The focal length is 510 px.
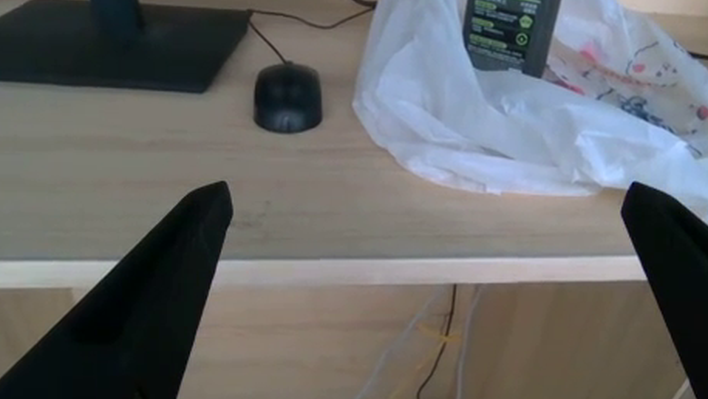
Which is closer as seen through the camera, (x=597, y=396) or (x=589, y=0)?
(x=589, y=0)

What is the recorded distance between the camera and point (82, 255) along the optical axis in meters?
0.269

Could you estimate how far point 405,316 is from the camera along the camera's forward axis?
0.985m

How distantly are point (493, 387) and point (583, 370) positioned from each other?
31.4 centimetres

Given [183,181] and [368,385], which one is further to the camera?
[368,385]

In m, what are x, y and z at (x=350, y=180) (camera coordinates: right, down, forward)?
(-0.001, -0.012, 0.334)

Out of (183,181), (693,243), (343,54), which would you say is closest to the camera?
(693,243)

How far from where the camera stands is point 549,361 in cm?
63.1

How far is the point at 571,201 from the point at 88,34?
1.472ft

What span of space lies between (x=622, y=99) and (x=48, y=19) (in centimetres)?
54.4

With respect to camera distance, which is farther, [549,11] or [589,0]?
[589,0]

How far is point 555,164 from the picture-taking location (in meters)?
0.300

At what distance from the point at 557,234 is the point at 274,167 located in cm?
18.4

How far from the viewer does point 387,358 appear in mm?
1046

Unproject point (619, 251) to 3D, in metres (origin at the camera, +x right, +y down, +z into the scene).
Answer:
(0.152, 0.030, 0.279)

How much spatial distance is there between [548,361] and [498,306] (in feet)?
0.569

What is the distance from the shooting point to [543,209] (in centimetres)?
31.0

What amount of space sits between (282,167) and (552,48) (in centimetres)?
31.7

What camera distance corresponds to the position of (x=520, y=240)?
0.286 metres

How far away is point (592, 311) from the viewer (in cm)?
52.9

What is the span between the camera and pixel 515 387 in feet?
2.439

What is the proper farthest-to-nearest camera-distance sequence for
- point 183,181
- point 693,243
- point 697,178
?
point 183,181 > point 697,178 > point 693,243

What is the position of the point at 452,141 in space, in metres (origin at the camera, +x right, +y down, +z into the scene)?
(0.066, -0.038, 0.336)
